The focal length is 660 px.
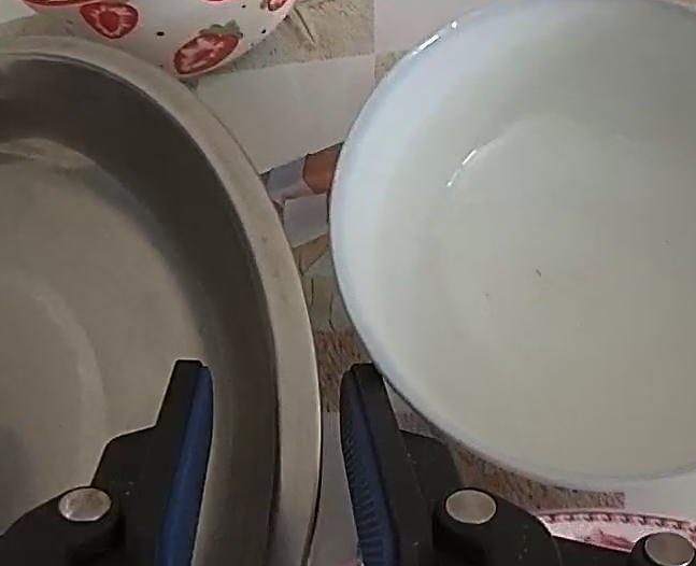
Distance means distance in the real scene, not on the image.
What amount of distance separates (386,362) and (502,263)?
0.058 meters

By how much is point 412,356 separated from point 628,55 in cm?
9.3

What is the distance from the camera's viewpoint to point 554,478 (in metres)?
0.107

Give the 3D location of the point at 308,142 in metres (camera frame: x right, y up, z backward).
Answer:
(-0.013, 0.046, -0.212)

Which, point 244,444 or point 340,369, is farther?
point 340,369

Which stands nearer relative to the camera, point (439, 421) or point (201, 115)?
point (439, 421)

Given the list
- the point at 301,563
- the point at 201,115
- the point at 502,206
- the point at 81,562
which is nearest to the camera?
the point at 81,562

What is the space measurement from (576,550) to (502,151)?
0.107 m

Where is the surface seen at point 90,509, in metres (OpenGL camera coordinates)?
(-0.030, -0.028, -0.073)

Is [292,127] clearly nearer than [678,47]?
No

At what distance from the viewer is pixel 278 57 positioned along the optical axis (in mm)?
230

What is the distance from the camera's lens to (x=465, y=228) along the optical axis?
16.1 centimetres

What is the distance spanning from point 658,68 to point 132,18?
0.503 ft

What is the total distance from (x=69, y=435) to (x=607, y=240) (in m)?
0.143

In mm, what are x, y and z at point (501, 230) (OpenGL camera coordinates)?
(39, 12, -163)

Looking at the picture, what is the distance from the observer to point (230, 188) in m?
0.128

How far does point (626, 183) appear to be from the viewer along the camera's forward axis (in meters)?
0.159

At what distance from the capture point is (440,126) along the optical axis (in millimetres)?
154

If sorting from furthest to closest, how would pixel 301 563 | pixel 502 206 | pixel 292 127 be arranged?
pixel 292 127, pixel 502 206, pixel 301 563

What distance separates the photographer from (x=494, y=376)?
0.152m

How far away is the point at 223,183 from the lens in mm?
129

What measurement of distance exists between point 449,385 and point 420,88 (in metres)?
0.067

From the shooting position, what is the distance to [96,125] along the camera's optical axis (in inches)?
6.39
